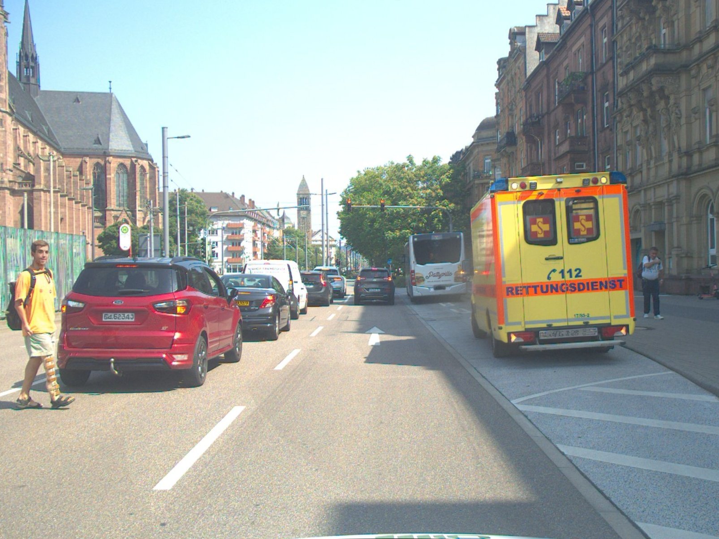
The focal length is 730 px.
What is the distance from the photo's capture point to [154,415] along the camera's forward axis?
24.9ft

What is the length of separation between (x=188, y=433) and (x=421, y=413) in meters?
2.36

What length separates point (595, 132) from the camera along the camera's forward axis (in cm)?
4178

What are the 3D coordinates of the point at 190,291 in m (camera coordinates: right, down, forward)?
(-2.12, 0.26, 9.27)

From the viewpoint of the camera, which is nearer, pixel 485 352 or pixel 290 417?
pixel 290 417

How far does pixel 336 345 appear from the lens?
1473 centimetres

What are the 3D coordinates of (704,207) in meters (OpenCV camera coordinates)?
(14.06, -2.42, 28.89)

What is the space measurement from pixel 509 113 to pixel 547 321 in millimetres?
58939

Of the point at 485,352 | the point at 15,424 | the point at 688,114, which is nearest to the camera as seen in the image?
the point at 15,424

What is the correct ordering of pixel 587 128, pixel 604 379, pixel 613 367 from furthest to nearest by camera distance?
pixel 587 128
pixel 613 367
pixel 604 379

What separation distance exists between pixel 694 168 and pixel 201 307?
2512cm

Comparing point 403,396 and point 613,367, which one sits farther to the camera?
point 613,367

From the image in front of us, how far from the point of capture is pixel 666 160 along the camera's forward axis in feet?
102

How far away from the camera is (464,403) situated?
319 inches

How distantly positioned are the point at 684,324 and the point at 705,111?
639 inches

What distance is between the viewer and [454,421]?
712 centimetres

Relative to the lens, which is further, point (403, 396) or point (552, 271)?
point (552, 271)

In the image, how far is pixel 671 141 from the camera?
1223 inches

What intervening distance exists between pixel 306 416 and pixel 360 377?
272 cm

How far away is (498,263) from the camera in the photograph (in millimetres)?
10976

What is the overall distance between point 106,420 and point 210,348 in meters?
2.66

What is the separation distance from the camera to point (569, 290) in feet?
35.7

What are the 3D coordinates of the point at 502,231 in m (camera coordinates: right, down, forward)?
(2.17, -0.55, 10.95)
